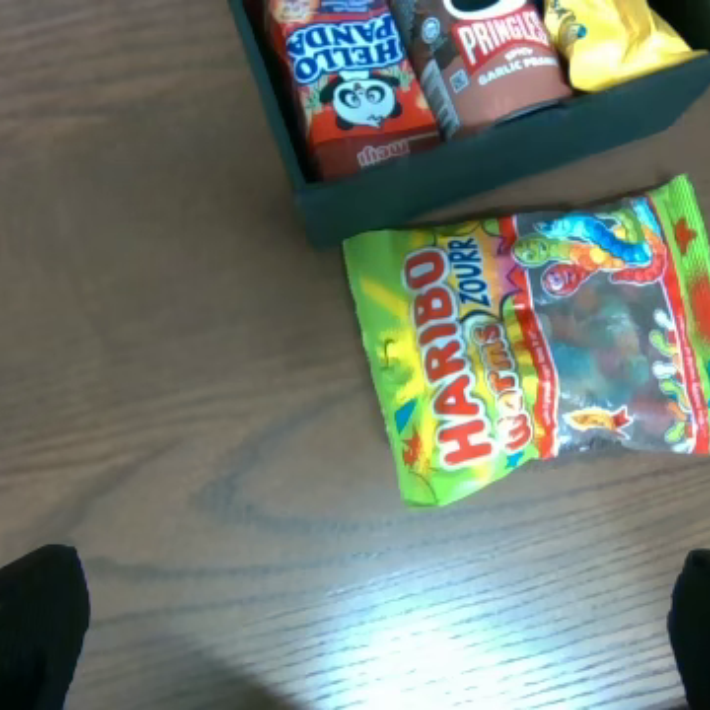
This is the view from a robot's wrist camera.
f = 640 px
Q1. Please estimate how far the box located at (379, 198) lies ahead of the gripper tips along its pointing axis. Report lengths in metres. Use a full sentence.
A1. Counting only the direction the gripper points, the box located at (379, 198) is ahead of the jaw tips by 0.227 metres.

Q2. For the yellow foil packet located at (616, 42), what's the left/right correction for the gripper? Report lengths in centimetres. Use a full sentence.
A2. Measured sideways from the fingers, the position of the yellow foil packet located at (616, 42) is 10.4 centimetres to the right.

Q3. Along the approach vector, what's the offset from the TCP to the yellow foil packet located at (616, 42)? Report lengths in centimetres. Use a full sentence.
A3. Moving straight along its axis, the tool tip reaches the level of the yellow foil packet located at (616, 42) after 23.6 centimetres.

